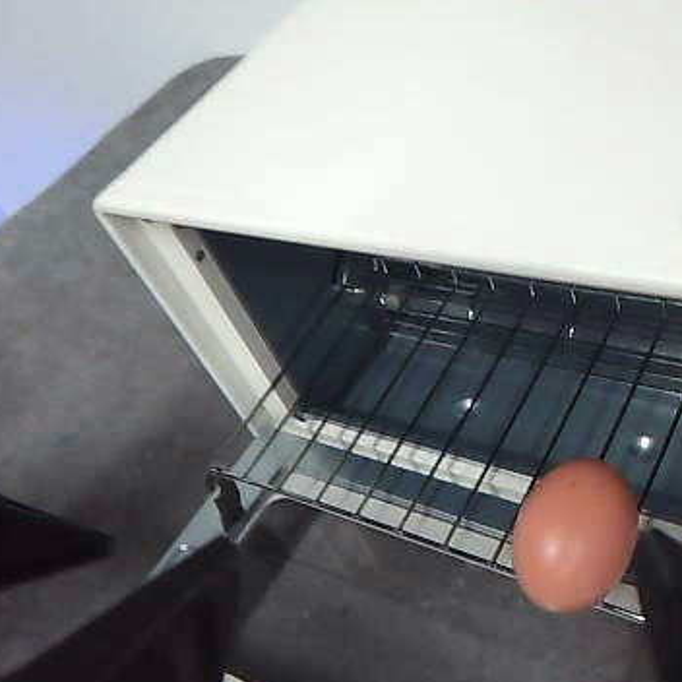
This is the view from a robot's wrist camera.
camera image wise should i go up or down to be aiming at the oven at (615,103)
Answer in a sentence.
In the wrist camera image, pointing straight at the oven at (615,103) requires the gripper to move up.
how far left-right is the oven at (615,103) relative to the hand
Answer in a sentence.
Measured sideways from the fingers, the position of the oven at (615,103) is 6.5 cm right.
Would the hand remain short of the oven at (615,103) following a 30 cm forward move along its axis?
no
